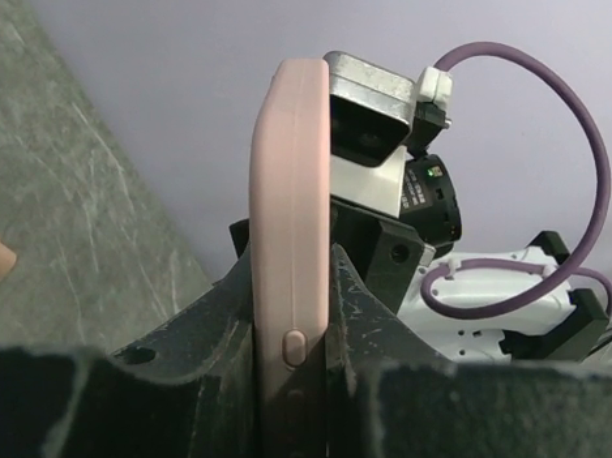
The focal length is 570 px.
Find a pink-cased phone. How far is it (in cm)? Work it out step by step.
Location: (291, 144)
Endpoints: (252, 275), (328, 275)
Span in the image = 328 − 252 = 76 px
Real span ≈ 1.2 cm
Distance from the camera = focal length × real span / span in the image = 570 × 1.2 / 76 = 9.0 cm
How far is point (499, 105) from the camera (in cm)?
75.4
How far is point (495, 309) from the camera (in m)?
0.430
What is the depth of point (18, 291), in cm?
47.3
